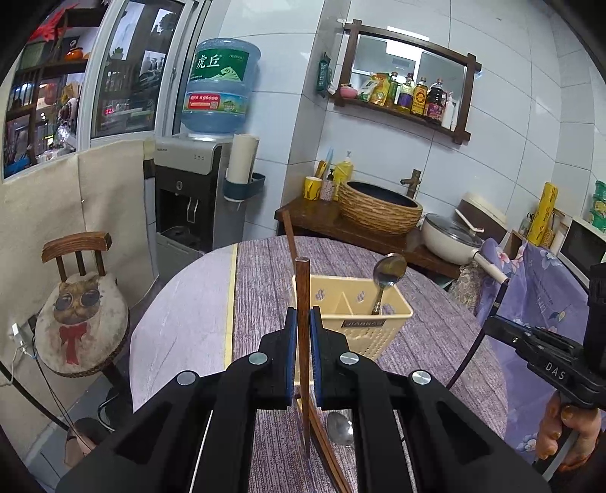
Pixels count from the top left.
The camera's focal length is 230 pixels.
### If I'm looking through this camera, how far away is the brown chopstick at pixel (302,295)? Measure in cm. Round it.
Approximately 12 centimetres

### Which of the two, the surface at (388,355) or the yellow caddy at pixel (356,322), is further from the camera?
The surface at (388,355)

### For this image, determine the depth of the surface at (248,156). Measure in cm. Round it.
Approximately 71 centimetres

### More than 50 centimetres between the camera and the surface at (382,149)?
Yes

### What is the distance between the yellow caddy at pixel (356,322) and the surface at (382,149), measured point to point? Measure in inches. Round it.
Approximately 44 inches

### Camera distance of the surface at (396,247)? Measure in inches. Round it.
Approximately 32 inches

